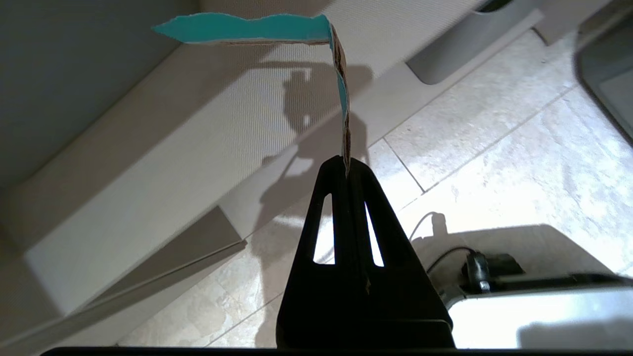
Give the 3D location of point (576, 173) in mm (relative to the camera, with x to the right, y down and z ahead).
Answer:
(527, -16, 649)

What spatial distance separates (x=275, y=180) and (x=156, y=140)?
1.308 feet

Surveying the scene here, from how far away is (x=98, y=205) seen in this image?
10.55 inches

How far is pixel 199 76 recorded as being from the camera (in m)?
0.262

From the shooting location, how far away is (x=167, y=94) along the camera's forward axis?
10.37 inches

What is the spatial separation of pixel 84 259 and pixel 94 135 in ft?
0.341

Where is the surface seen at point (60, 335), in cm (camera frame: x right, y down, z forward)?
(-21.7, 13.2, 27.3)

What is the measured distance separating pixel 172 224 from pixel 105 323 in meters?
0.147

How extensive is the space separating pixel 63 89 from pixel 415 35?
25.5 cm

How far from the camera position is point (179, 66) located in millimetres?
262

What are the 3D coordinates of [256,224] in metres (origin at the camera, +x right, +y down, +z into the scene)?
(-0.122, 0.088, 0.661)

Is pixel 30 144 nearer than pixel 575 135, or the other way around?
pixel 30 144

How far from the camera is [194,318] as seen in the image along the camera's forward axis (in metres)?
0.699

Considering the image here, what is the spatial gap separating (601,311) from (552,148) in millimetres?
366

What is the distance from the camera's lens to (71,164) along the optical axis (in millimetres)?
268

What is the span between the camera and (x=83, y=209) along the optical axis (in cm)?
26.8

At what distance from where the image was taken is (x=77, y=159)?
0.877ft

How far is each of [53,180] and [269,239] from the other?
454mm

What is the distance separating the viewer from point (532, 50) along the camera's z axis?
65.0 centimetres

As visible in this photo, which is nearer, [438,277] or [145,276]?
[145,276]

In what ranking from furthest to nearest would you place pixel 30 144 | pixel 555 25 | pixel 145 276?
pixel 555 25
pixel 145 276
pixel 30 144

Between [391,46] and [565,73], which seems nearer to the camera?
[391,46]

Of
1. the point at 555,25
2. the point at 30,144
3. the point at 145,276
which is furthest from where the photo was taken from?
the point at 555,25
